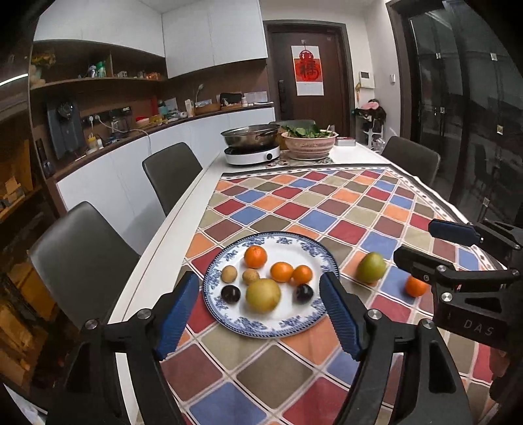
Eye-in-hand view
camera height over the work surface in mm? 254 mm.
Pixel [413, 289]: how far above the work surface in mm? 21 mm.
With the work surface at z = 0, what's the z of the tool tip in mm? 153 mm.
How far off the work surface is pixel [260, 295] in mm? 42 mm.
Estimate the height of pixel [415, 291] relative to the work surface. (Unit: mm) 20 mm.
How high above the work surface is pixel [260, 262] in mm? 19 mm.
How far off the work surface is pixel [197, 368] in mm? 0 mm.
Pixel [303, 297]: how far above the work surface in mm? 17 mm.
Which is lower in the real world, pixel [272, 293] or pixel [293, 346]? Pixel [293, 346].
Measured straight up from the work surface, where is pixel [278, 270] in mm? 26 mm.
